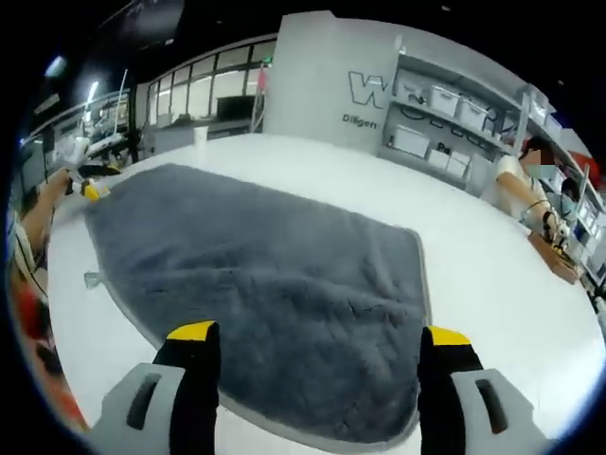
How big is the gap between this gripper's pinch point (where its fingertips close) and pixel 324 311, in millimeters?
49

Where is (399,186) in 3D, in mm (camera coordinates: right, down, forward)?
(261, -154, 565)

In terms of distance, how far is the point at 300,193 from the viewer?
1.296ft

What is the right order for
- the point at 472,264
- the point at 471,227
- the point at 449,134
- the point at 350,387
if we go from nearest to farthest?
the point at 350,387 < the point at 472,264 < the point at 471,227 < the point at 449,134

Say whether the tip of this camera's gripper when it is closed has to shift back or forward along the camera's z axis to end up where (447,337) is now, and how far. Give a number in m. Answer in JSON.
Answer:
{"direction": "back", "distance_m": 0.048}

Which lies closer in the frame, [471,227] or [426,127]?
[471,227]

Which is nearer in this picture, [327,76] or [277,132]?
[327,76]

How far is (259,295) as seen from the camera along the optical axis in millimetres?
179

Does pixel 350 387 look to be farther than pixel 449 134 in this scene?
No

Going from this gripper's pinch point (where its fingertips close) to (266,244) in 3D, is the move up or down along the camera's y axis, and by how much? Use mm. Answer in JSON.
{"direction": "up", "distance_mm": 46}

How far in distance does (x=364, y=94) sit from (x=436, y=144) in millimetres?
1122

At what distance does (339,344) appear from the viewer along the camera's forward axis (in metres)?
0.151

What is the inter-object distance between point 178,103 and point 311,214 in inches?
232.42

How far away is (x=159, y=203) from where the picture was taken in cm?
28.3

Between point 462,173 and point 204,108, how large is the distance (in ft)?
16.451

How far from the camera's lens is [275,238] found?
0.248 meters

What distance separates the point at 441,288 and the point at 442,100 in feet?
6.552

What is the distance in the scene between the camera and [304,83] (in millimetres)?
2135

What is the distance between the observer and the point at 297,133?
2557mm

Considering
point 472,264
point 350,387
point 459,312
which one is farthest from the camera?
point 472,264

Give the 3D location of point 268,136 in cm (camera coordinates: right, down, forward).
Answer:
(-25.7, -56.0, 101.3)

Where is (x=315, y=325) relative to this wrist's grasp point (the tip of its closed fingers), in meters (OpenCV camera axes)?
(-0.010, 0.022, 0.036)

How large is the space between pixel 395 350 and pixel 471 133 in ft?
9.321

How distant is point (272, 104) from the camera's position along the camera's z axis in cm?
235.8

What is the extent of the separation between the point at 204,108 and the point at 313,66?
2.901 m

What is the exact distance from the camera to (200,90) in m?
3.163

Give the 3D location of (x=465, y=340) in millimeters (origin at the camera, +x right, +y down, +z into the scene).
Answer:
(80, 55, 73)
